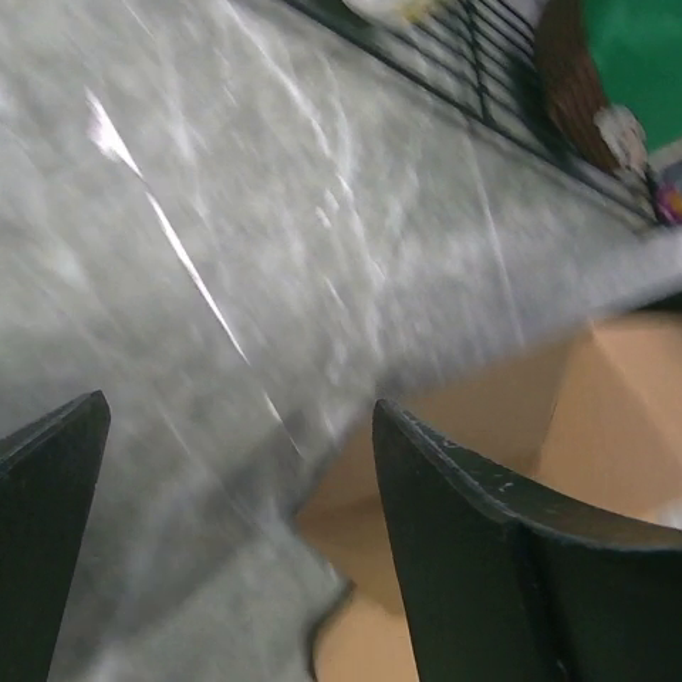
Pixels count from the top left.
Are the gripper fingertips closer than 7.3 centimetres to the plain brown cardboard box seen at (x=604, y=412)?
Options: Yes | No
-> No
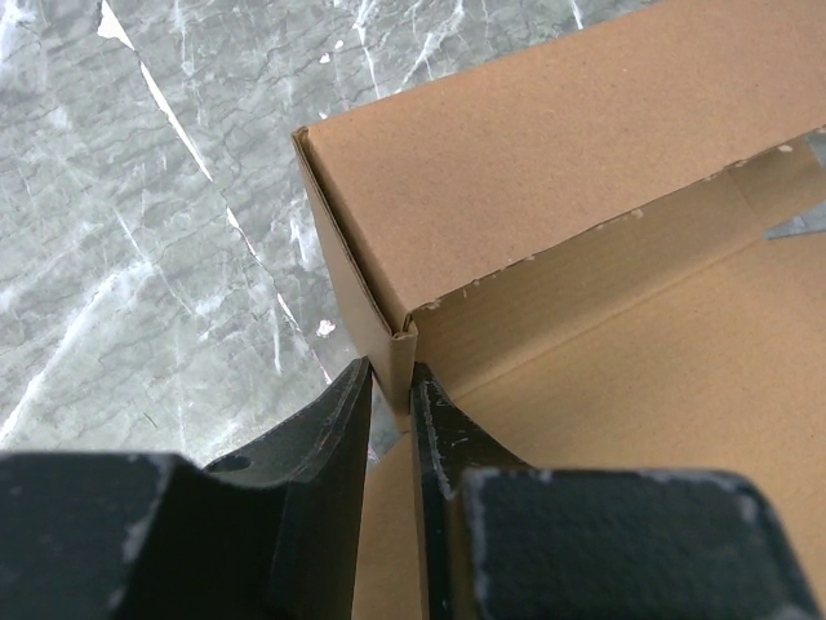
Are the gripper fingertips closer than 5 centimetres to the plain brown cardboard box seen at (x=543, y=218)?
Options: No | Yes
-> No
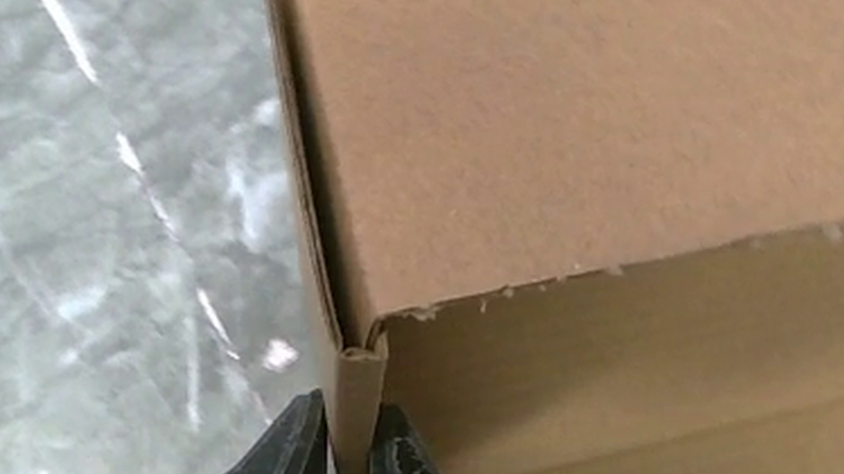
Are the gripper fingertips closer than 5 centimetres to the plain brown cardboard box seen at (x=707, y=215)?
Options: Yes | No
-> No
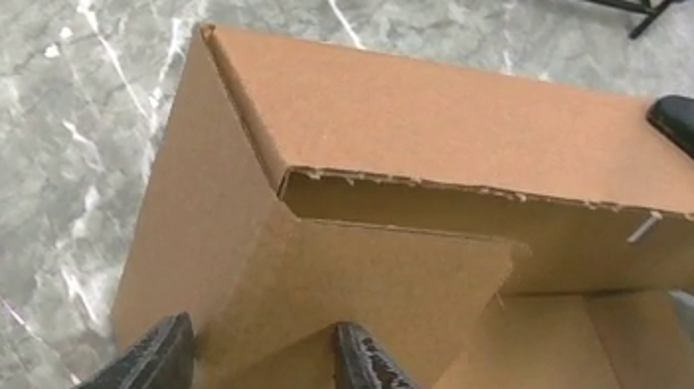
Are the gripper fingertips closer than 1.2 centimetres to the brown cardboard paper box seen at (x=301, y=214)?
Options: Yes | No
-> No
